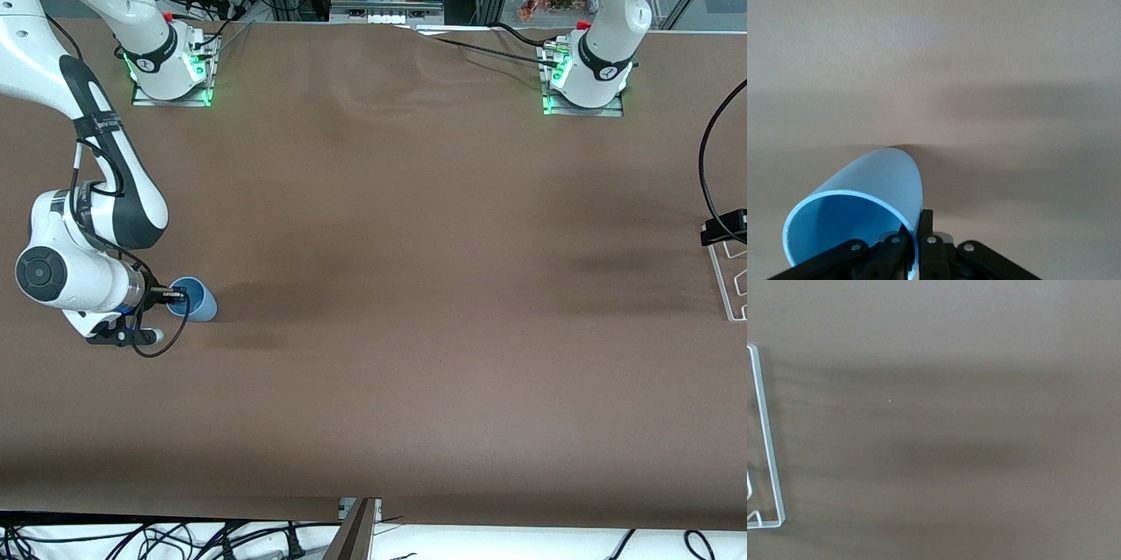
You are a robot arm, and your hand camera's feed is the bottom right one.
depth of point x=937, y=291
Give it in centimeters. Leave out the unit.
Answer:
47.5
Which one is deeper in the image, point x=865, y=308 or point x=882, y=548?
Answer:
point x=882, y=548
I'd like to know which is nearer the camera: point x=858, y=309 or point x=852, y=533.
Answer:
point x=858, y=309
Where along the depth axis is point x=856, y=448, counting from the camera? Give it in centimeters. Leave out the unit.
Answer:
53.8
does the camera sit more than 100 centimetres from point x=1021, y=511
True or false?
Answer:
false
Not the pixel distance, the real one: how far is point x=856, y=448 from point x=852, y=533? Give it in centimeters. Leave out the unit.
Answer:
11.6
